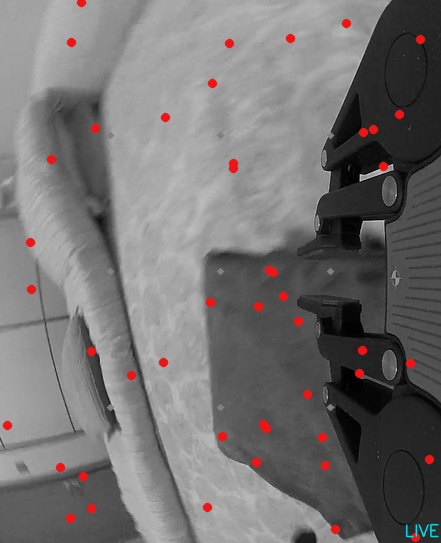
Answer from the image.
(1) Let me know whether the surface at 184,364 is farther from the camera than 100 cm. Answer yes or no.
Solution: No
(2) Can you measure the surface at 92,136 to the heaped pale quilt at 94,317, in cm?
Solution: 53.9 cm
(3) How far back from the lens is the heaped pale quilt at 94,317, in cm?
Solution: 71.5 cm
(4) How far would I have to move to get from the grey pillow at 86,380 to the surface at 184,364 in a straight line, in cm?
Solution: 42.3 cm
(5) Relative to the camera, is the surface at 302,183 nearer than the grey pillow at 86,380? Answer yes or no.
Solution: Yes
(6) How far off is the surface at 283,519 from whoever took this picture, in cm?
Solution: 34.0 cm
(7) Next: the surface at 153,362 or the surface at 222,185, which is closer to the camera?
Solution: The surface at 222,185
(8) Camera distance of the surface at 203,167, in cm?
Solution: 39.2 cm
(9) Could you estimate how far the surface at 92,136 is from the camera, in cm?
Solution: 77.7 cm
